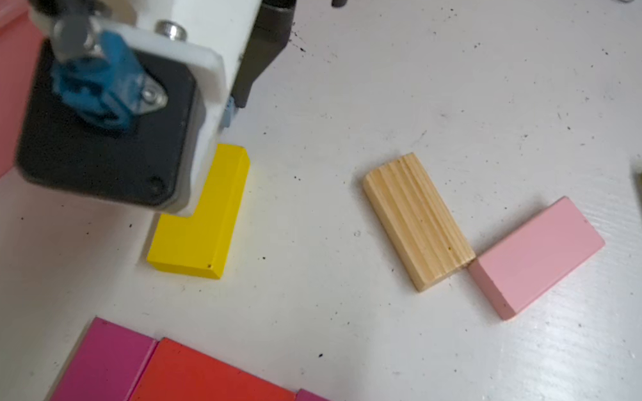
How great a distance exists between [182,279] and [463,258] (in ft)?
0.426

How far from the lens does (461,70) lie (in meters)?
0.249

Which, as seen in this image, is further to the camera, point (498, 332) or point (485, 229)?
point (485, 229)

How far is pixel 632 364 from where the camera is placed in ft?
0.591

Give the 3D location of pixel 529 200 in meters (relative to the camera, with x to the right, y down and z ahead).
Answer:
(0.110, 0.000, 0.214)

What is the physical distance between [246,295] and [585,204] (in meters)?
0.178

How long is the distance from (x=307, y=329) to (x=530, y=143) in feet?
0.501

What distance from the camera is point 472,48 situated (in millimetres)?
256

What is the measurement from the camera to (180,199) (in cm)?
9.8

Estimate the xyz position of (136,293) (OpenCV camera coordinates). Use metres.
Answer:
(-0.082, 0.040, 0.204)

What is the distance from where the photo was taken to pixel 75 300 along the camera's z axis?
0.667 feet

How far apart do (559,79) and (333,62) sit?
0.136 m

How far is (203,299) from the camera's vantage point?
7.93 inches

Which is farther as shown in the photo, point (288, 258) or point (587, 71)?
point (587, 71)

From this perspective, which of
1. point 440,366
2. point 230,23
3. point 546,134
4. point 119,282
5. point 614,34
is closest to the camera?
point 230,23

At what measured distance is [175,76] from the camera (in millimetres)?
96

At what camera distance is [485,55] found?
254mm

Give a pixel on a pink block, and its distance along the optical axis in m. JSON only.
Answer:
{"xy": [537, 256], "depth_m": 0.187}

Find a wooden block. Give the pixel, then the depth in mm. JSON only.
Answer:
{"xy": [417, 219], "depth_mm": 198}
